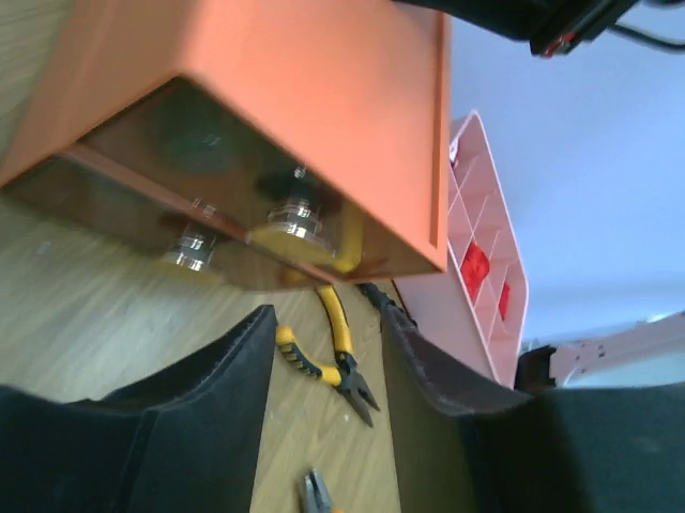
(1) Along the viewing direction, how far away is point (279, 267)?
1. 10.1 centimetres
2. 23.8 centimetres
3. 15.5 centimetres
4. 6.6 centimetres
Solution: 2
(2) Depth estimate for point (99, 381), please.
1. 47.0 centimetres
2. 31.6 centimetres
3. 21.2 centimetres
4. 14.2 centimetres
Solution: 3
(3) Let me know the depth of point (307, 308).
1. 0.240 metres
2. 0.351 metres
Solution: 2
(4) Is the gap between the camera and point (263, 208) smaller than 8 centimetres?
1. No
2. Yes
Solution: 1
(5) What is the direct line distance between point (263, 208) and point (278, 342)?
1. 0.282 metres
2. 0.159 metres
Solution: 2
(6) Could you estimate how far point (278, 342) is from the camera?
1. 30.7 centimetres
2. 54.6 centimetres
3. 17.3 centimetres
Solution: 1
